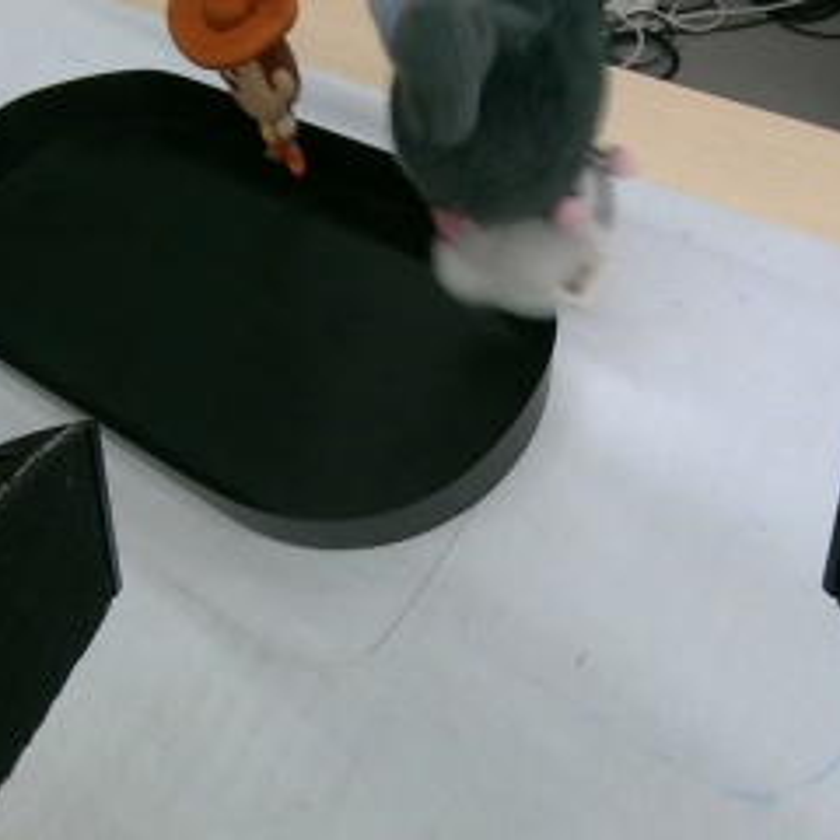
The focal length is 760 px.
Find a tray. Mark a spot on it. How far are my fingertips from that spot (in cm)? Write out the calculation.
Where the fingertips would meet: pixel (447, 463), depth ≈ 11.2 cm
Tray: pixel (204, 292), depth ≈ 32.5 cm
Ahead = object depth − fingertip depth = 32.5 − 11.2 = 21.3 cm
Right of the fingertips ≈ -8.7 cm
Down from the fingertips ≈ -6.1 cm
Straight-line distance = √(ahead² + right² + down²) = √(21.3² + (-8.7)² + (-6.1)²) = 23.8 cm
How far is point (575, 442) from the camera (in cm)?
27.0
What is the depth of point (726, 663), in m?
0.228
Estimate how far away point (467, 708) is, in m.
0.232
